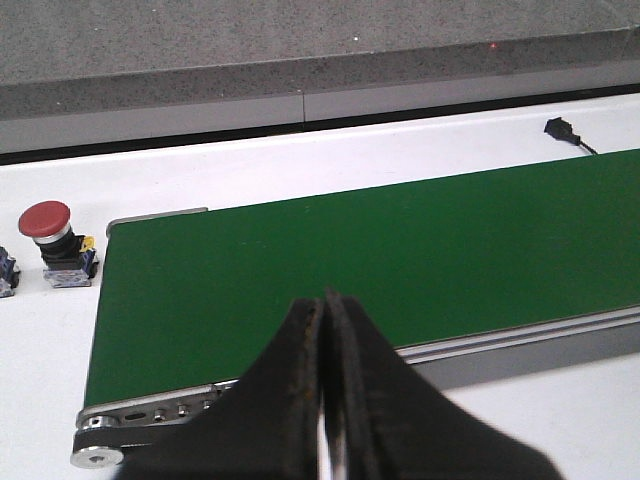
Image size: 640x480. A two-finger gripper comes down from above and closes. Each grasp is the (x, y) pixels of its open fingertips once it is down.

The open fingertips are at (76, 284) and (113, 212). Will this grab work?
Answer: No

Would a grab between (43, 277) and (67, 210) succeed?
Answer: Yes

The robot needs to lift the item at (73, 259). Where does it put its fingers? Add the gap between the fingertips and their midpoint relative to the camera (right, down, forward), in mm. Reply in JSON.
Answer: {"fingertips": [[40, 279], [85, 209]], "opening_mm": 78, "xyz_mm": [-213, 20, 411]}

